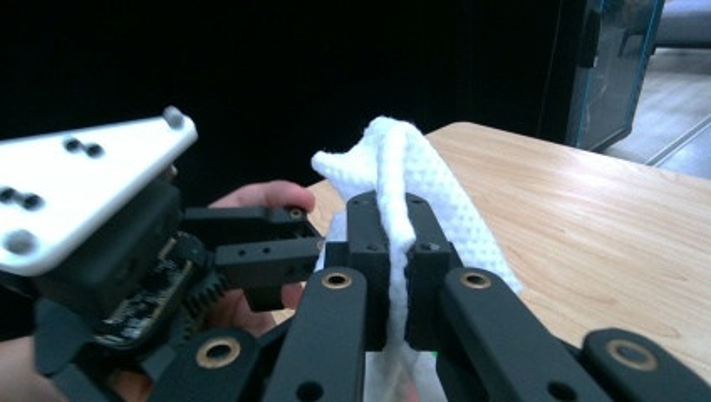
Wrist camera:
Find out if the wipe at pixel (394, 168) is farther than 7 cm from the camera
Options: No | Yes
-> Yes
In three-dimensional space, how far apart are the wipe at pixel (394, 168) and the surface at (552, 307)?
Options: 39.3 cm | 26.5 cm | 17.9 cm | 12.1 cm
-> 26.5 cm
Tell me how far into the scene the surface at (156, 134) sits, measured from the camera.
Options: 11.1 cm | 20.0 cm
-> 11.1 cm
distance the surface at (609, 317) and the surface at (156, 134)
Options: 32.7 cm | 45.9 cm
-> 32.7 cm
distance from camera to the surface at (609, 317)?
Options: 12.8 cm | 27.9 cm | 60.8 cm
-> 27.9 cm
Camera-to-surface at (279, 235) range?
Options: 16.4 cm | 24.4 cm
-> 16.4 cm
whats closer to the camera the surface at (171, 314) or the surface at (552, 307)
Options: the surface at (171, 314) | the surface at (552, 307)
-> the surface at (171, 314)
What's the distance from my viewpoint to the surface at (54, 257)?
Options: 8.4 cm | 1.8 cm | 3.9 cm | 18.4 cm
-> 8.4 cm
